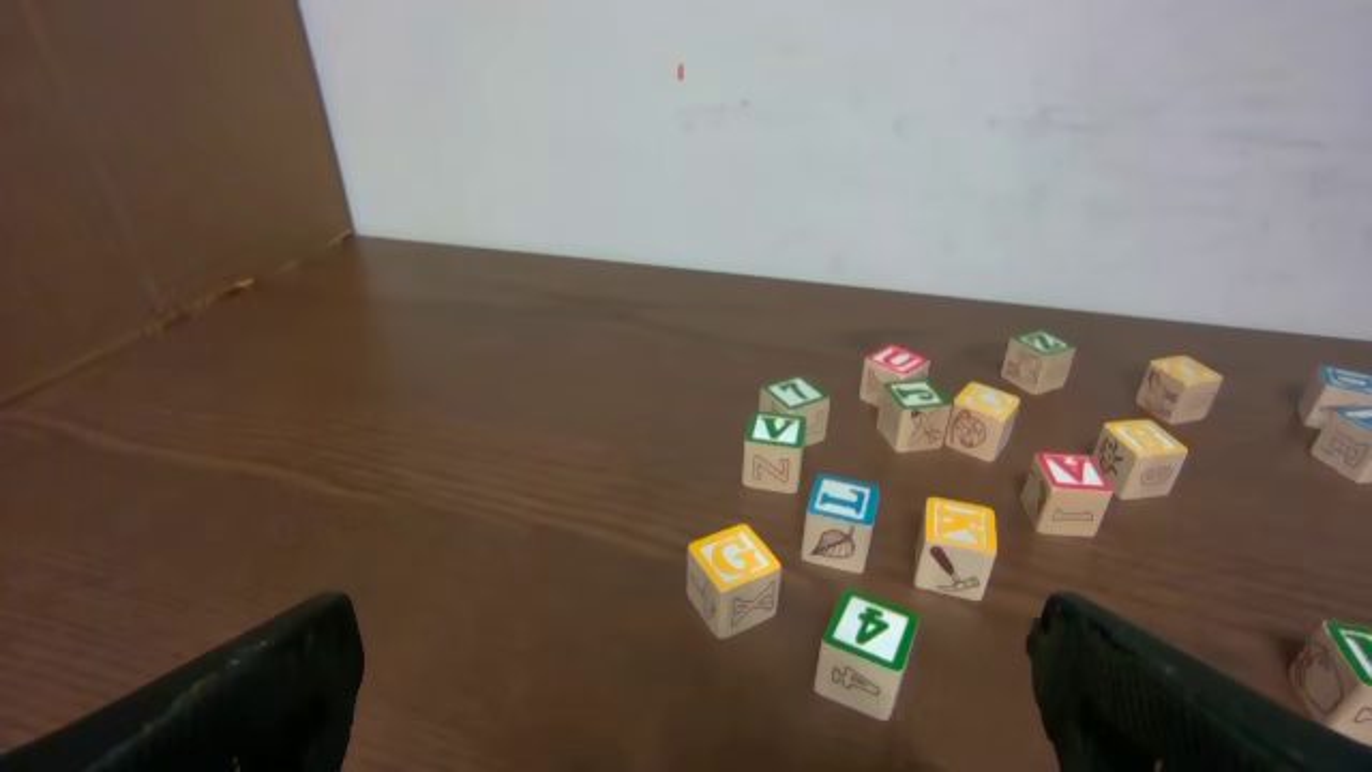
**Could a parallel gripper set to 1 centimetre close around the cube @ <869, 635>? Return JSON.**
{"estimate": false}

